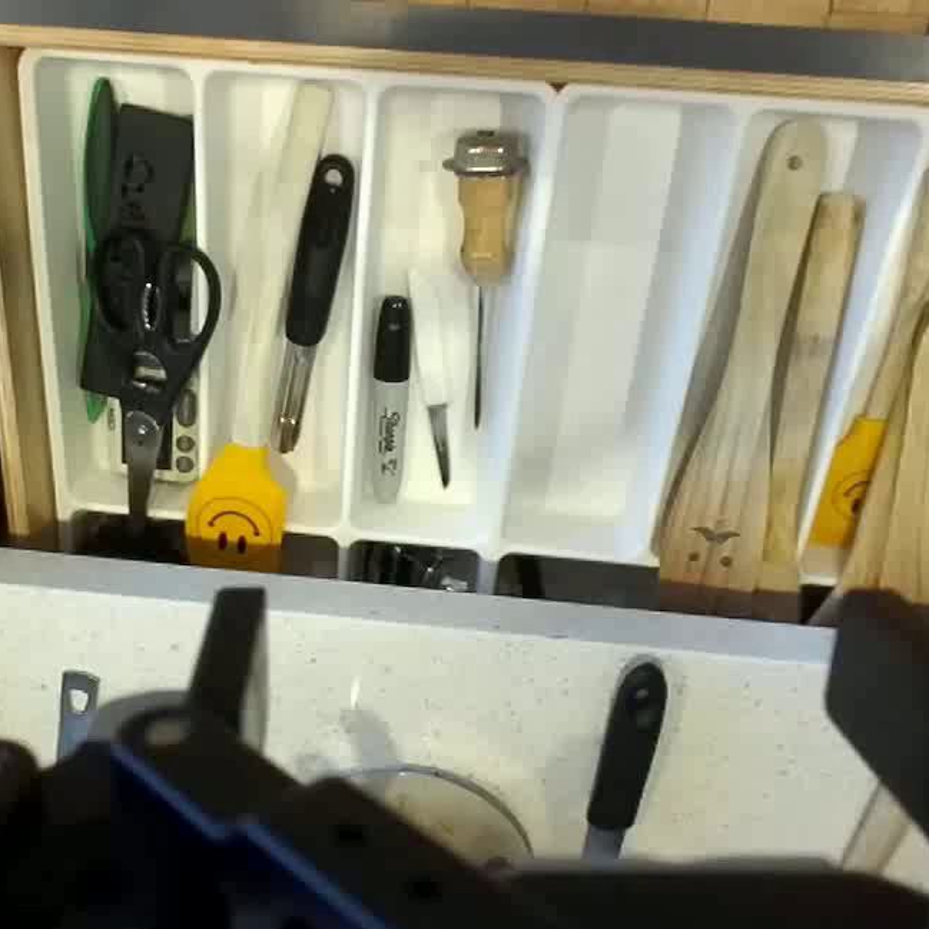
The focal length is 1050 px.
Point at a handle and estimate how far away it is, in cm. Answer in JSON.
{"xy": [329, 195], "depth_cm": 59.9}
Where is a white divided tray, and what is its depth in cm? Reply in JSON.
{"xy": [609, 334], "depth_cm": 64.1}
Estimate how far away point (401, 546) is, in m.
0.69
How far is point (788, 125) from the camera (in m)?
0.56
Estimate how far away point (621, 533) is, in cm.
67.1
